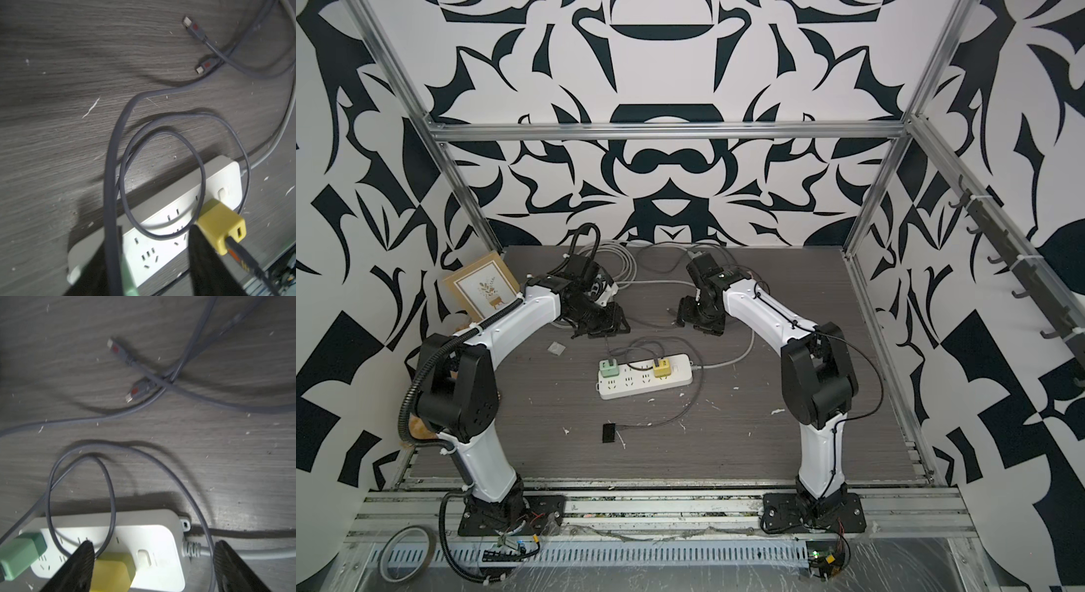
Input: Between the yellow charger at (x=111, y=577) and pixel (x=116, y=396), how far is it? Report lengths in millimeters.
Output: 163 mm
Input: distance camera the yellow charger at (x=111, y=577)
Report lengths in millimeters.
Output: 173 mm
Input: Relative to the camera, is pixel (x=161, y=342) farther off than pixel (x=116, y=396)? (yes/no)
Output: No
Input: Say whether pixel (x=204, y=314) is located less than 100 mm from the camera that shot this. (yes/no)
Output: No
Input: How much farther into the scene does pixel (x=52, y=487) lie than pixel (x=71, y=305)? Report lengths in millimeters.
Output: 62 mm
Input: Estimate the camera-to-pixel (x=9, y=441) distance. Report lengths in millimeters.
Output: 267 mm
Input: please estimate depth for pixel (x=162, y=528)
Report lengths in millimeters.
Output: 172 mm
